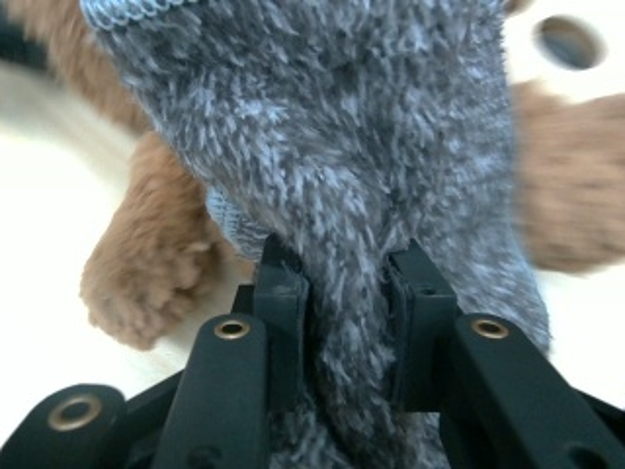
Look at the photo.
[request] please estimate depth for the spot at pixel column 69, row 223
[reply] ~21.6 cm
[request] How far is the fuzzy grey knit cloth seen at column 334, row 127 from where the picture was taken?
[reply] ~9.0 cm
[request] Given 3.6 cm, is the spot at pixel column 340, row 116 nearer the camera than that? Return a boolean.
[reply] false
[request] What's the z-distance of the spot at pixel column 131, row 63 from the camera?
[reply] ~7.9 cm
